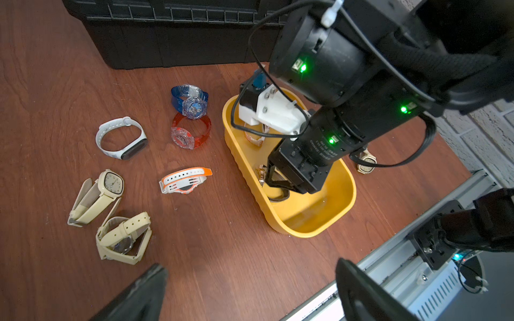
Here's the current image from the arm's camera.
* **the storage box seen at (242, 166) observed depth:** 293 mm
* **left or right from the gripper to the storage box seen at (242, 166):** left
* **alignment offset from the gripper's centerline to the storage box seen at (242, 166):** left: 19 mm, down: 50 mm
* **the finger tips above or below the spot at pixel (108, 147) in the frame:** below
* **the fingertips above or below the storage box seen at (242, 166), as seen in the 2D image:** below
